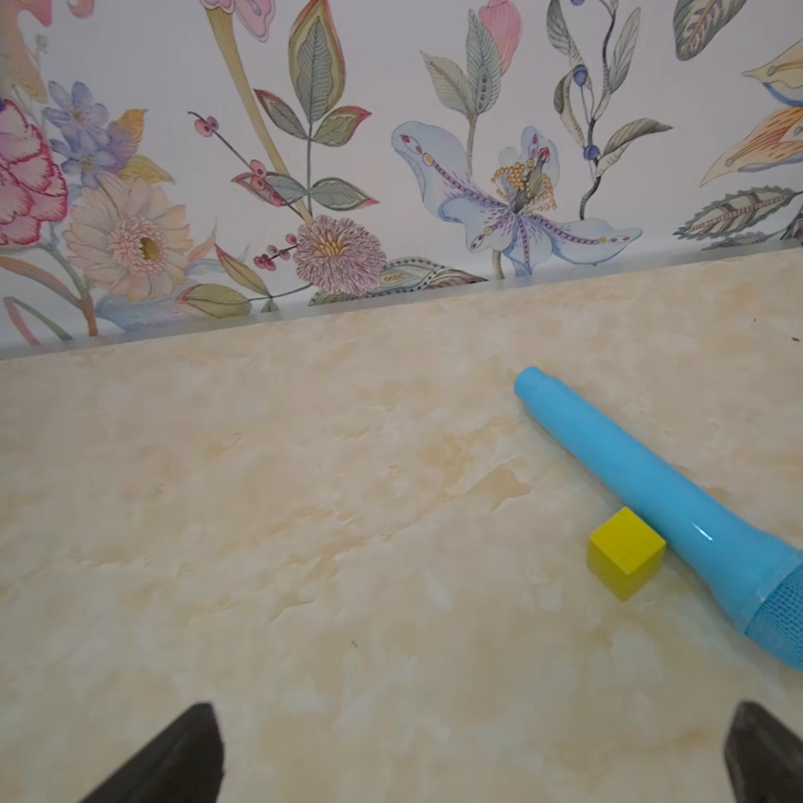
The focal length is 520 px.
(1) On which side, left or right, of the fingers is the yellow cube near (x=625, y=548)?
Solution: right
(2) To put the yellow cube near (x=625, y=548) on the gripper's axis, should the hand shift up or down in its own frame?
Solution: down
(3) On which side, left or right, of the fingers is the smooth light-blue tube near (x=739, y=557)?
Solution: right
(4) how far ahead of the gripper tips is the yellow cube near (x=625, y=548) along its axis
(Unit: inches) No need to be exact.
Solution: around 6 in
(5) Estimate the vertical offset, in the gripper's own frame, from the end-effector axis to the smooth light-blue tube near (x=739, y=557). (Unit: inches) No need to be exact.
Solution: down: 3 in
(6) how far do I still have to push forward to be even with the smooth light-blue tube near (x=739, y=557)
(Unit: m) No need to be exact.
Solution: around 0.14 m
